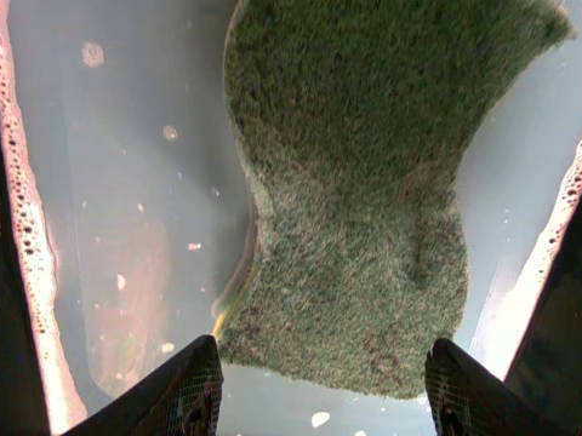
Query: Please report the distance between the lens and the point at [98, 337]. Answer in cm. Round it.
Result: Roughly 14 centimeters
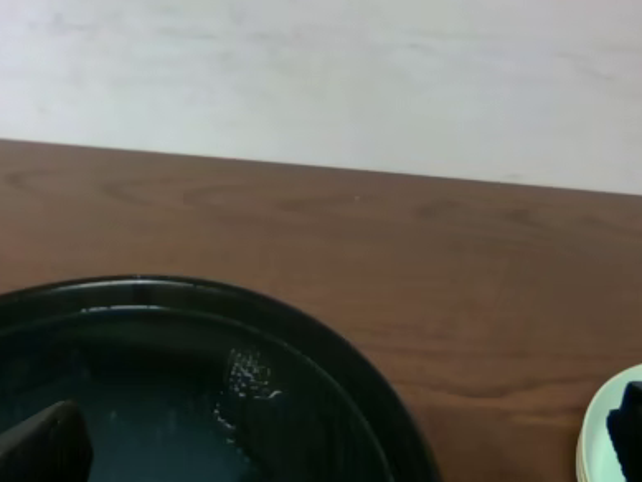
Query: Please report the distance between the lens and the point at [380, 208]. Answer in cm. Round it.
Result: Roughly 52 centimeters
